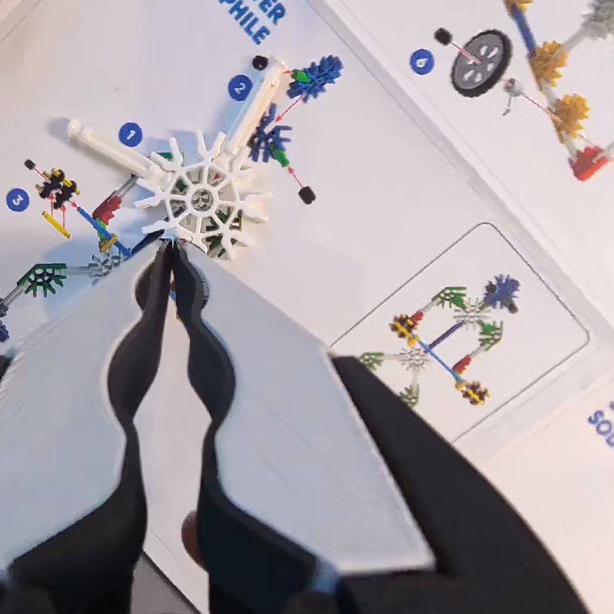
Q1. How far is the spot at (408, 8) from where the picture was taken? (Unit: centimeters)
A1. 15.9

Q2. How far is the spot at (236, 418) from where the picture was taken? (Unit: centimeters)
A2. 8.3

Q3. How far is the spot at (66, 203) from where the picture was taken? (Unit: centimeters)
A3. 14.9

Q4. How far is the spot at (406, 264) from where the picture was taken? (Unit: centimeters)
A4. 16.9

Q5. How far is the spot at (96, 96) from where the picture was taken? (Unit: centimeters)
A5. 14.7

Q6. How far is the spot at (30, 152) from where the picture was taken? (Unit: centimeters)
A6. 14.5

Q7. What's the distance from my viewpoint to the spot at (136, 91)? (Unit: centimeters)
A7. 14.9

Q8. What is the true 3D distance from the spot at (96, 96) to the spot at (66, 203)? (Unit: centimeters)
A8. 3.2

